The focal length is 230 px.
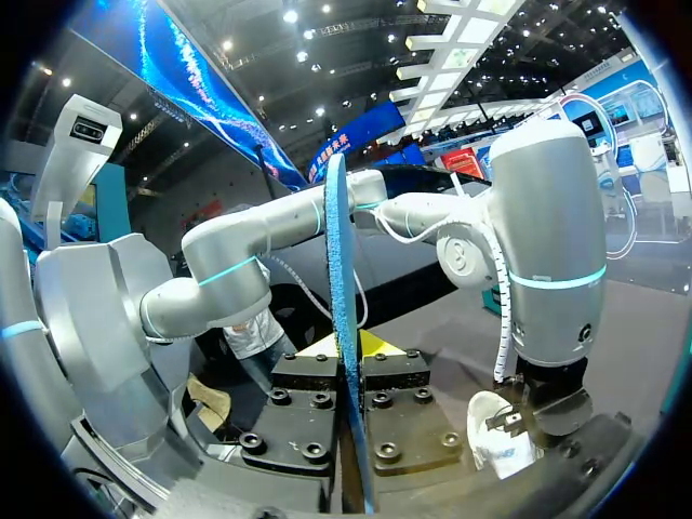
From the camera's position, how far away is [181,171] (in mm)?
5142

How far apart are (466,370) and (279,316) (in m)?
2.573

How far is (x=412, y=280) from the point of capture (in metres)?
2.727

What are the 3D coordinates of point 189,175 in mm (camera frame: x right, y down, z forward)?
(-4833, -2213, 5389)

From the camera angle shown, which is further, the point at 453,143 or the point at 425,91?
the point at 453,143

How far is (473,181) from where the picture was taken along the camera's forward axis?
260.4 centimetres

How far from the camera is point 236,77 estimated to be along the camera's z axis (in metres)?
3.686

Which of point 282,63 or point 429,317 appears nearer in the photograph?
point 429,317

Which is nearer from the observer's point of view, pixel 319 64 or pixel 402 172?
pixel 402 172

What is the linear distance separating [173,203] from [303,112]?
472.2cm

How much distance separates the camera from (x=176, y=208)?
17.515 feet

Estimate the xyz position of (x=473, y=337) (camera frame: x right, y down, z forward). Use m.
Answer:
(0.377, 0.273, 0.598)

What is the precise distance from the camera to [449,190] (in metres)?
2.638

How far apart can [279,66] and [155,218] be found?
5594 millimetres

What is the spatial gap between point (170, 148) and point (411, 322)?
672.3cm

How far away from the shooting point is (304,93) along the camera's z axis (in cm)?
495.9

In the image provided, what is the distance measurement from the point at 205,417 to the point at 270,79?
19.967ft

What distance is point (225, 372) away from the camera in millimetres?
2964

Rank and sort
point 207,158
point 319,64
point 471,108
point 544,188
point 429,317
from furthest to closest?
point 471,108, point 207,158, point 319,64, point 429,317, point 544,188

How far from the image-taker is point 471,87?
18.382 feet

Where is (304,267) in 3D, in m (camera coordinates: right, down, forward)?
(-0.545, 0.212, 2.647)

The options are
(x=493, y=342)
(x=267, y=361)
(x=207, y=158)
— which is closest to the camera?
(x=493, y=342)

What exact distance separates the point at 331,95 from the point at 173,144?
14.771ft
